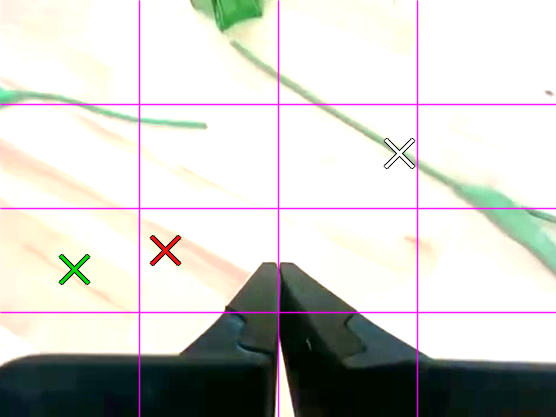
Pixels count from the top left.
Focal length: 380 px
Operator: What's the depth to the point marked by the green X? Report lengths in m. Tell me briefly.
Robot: Maybe 0.285 meters.
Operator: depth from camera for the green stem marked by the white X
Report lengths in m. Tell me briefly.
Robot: Roughly 0.267 meters from the viewpoint.
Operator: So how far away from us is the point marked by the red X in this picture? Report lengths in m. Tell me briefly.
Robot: Maybe 0.280 meters.
